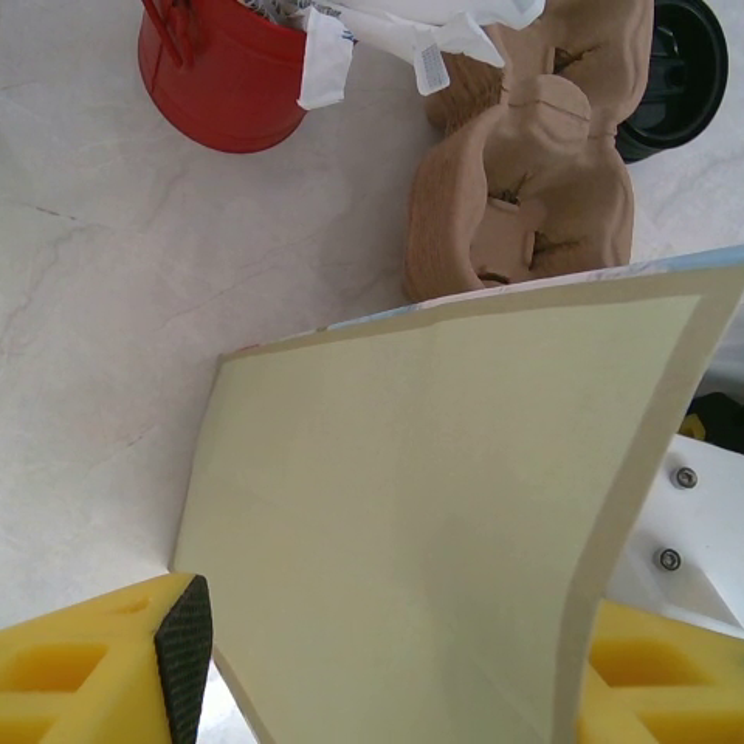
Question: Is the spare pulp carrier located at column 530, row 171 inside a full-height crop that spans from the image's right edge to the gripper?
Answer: yes

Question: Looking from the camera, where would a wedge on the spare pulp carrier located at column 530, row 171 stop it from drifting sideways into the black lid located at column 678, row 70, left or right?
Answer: right

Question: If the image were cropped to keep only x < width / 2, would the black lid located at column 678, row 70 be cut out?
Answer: yes

